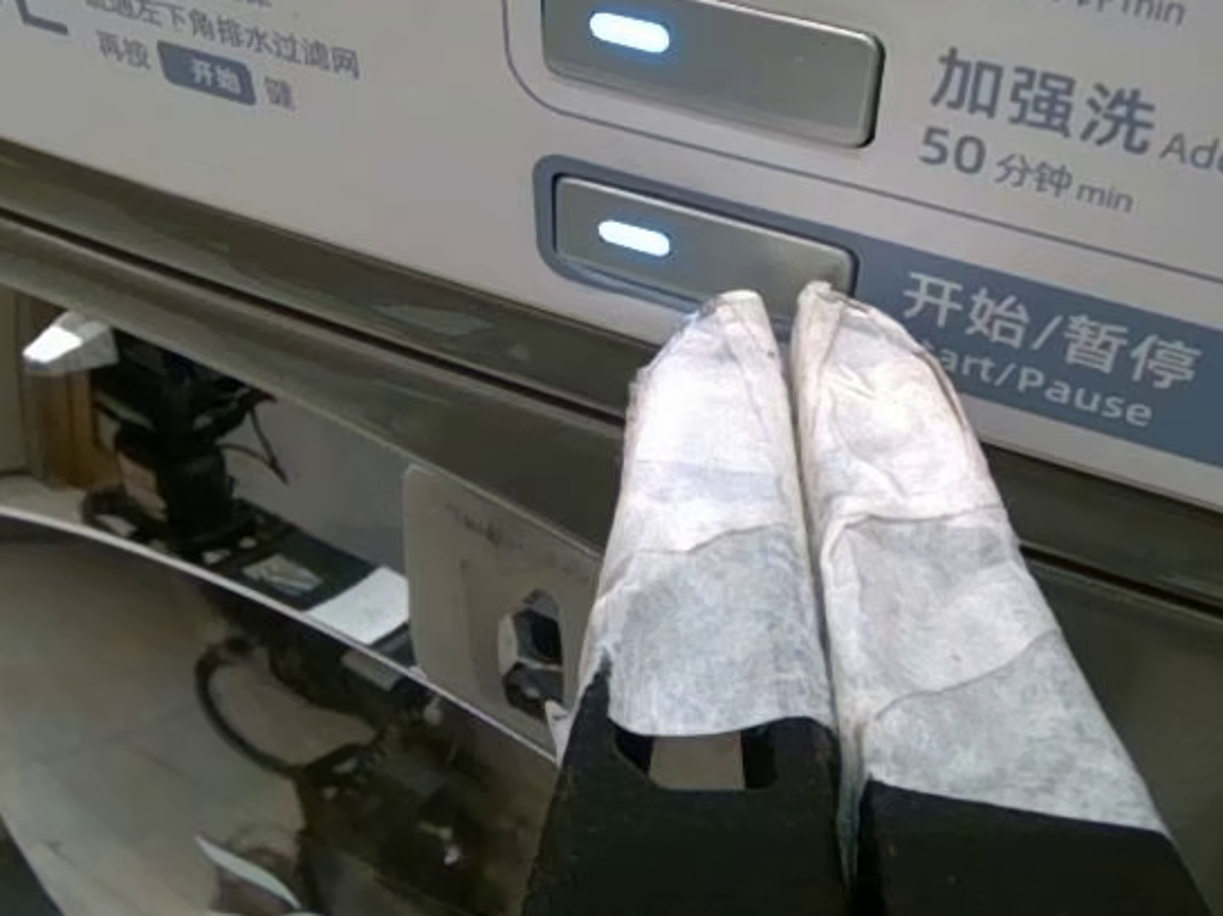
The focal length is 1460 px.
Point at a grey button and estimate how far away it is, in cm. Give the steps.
Location: (723, 59)
Edge pixels: (542, 15), (876, 95)
Size in the image = sqrt((876 - 542)^2 + (95 - 15)^2) = 343 px
Physical size: about 3.5 cm
Depth = focal length * physical size / size in the image = 1460 * 3.5 / 343 = 14.9 cm
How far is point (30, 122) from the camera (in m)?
0.187
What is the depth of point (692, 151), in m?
0.149
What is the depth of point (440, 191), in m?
0.167
